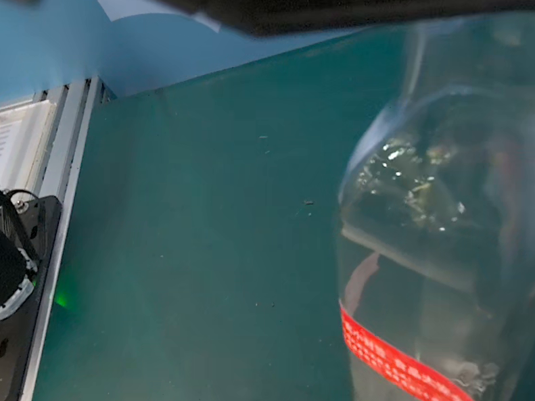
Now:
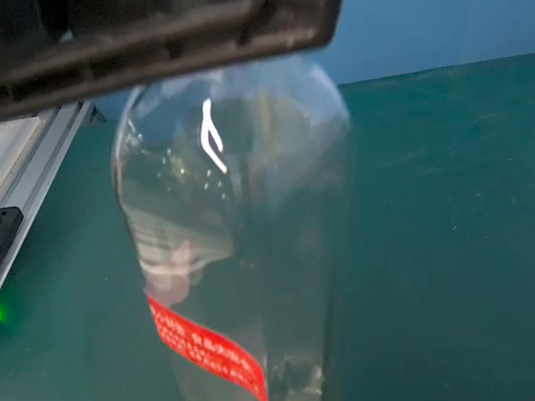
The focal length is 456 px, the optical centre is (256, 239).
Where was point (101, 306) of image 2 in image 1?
[163, 283]
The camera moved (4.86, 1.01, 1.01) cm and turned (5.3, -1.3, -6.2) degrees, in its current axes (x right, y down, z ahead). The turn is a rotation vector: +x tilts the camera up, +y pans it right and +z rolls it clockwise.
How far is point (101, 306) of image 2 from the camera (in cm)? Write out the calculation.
Same point in image 1: (163, 283)
Lens distortion: small
With the camera's turn undone = (163, 283) rotated by (-5.3, 1.3, 6.2) degrees = (166, 316)
Disparity in x = 166 − 101 = 65 px
Pixels from centre = 166 − 256 = -90 px
Depth = (focal length × move right − pixels from centre × move ahead) / disparity = (456 × 4.86 − (-90) × 1.01) / 65 = (2216.16 − (-90.9)) / 65 = 2307.06 / 65 = 35.5 cm
